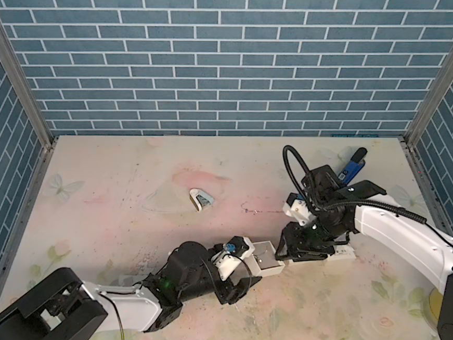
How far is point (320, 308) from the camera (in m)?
0.892
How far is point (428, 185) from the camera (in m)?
1.186
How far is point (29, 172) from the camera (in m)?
1.189
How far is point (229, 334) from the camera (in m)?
0.854
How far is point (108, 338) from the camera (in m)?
0.845
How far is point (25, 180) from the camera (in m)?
1.147
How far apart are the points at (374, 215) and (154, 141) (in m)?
0.800
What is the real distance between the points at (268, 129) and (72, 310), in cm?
89.9
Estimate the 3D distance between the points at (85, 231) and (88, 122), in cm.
38.4
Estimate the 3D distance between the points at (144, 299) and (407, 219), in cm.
42.6
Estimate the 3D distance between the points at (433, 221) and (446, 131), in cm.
26.2
